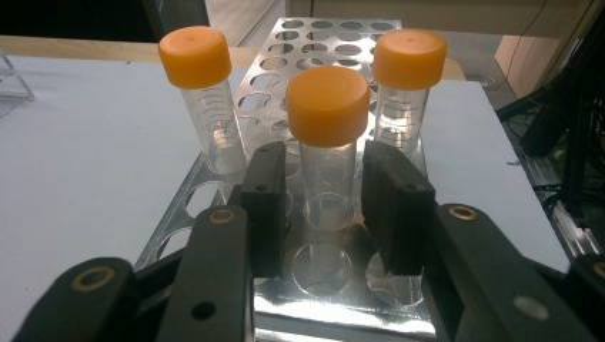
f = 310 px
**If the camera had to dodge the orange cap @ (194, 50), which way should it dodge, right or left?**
right

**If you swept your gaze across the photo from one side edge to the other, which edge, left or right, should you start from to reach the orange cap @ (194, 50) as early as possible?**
left

